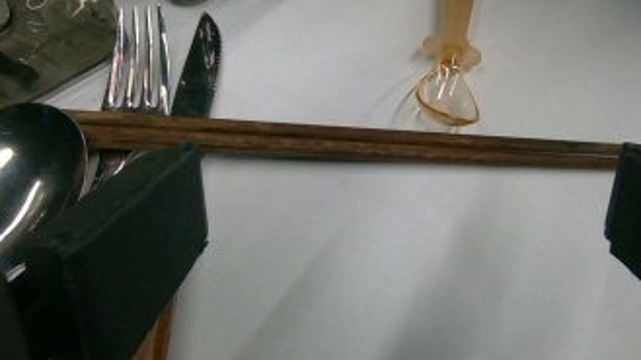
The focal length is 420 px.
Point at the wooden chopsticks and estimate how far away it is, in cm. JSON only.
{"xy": [345, 139], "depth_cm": 15.7}
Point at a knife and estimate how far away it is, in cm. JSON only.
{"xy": [197, 72], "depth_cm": 17.6}
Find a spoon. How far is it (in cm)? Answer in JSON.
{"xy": [14, 168], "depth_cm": 12.5}
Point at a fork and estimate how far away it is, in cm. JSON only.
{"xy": [139, 59], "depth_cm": 17.7}
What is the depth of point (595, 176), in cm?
17.0
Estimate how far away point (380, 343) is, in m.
0.121
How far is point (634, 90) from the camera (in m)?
0.207
